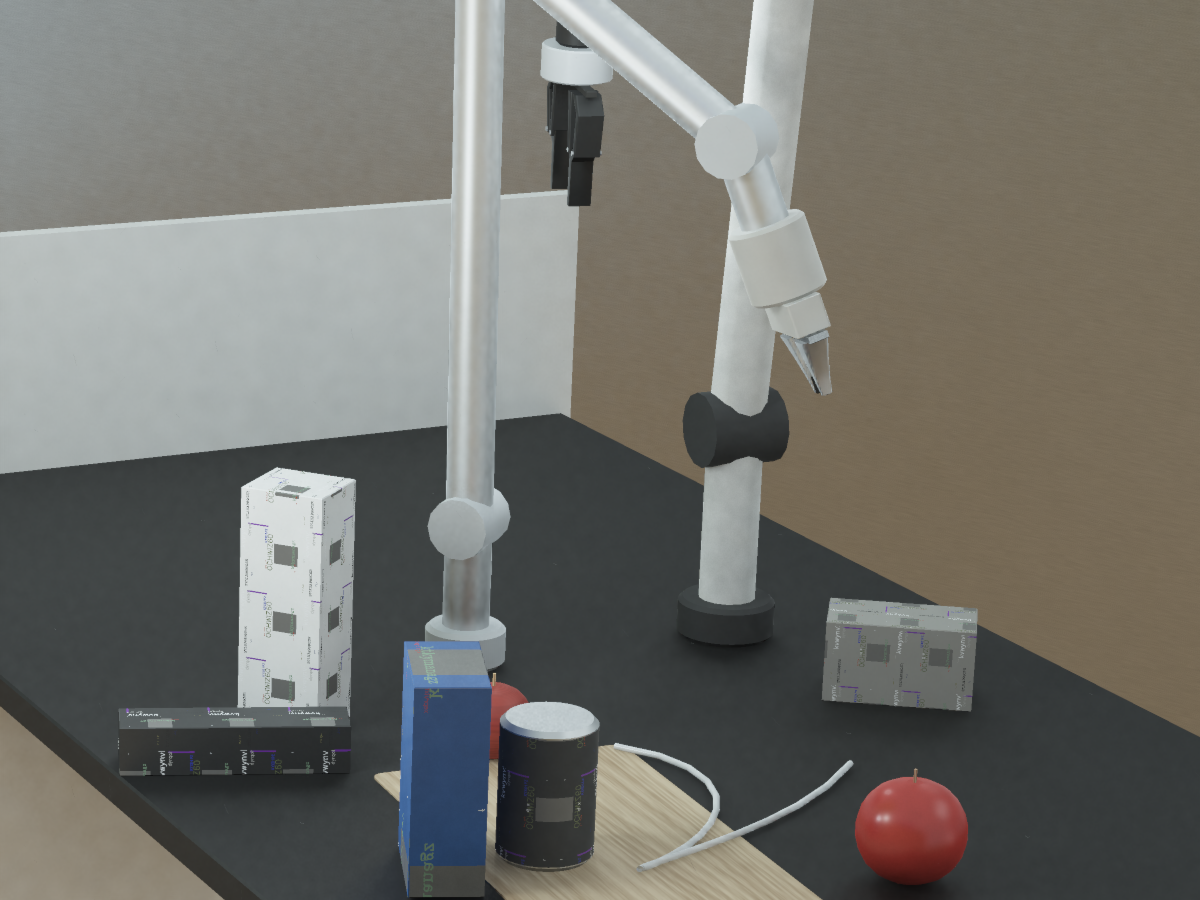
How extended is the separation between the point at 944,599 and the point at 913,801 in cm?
285.4

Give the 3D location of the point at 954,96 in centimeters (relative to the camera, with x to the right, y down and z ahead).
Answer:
(51.4, -51.3, 538.5)

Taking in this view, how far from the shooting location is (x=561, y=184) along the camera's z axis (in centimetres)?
355.2

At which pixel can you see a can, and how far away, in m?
[547, 786], 2.726 m

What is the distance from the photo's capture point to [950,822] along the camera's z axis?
8.948 ft

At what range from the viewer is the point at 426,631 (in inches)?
125.35

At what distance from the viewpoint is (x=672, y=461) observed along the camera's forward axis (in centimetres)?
581.7

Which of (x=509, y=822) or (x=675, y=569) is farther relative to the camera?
(x=675, y=569)

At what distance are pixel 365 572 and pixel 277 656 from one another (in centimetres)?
44.7

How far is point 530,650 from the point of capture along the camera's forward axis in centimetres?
323.9

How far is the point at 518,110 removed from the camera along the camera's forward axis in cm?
586.1

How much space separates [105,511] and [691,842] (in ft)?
3.220

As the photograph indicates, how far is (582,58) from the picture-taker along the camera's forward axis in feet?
11.323

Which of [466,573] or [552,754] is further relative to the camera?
[466,573]

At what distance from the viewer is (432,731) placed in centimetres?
265.6

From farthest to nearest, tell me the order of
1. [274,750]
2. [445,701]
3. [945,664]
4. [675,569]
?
[675,569] → [945,664] → [274,750] → [445,701]

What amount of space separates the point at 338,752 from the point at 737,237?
52.1 centimetres

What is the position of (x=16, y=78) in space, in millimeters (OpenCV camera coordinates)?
(-1022, -651, 6501)
